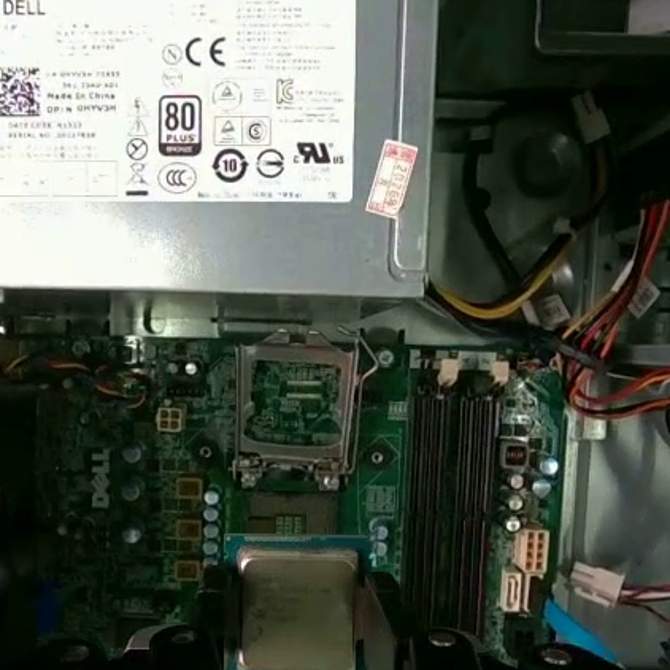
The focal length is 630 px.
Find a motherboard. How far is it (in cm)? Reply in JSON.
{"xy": [310, 461], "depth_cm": 27.1}
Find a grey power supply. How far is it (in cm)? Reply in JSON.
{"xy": [146, 146], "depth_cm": 12.8}
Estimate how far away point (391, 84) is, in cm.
12.6
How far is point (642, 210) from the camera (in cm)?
23.6
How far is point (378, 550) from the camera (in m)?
0.272
